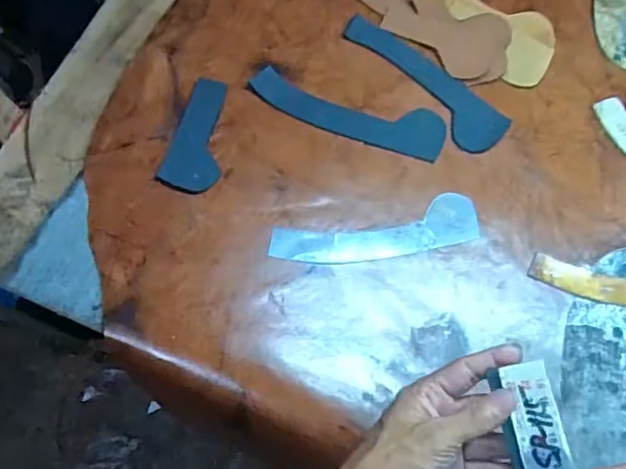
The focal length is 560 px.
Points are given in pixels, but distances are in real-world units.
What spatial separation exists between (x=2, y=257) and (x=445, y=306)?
0.41 m

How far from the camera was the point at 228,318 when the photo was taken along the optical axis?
19.55 inches

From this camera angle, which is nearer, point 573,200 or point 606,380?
point 606,380

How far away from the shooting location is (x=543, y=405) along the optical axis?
0.37 meters

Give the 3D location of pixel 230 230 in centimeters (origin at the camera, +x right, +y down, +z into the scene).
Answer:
(-7.9, -0.4, 53.5)

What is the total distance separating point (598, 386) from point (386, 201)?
251 mm

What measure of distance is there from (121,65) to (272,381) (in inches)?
14.39

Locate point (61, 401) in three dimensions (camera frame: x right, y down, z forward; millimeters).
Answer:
(-573, 381, 1287)

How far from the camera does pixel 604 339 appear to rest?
0.52 metres

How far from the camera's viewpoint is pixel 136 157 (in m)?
0.55

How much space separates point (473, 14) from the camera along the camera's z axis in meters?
0.62

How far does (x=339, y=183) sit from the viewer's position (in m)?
0.56

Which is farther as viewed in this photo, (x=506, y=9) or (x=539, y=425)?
(x=506, y=9)

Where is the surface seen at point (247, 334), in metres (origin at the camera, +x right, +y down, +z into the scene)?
(-0.057, 0.087, 0.492)

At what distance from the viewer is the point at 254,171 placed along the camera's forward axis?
55.7cm

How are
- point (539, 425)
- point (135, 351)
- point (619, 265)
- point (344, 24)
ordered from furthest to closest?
1. point (344, 24)
2. point (619, 265)
3. point (135, 351)
4. point (539, 425)

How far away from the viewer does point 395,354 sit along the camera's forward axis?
1.634 feet

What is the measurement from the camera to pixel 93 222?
51.9cm

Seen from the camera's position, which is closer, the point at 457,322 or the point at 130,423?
the point at 457,322

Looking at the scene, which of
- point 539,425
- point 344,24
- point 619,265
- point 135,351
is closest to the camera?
point 539,425

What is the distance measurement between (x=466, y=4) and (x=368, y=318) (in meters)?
0.38

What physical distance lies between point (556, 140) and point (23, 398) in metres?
1.23

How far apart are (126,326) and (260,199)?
169mm
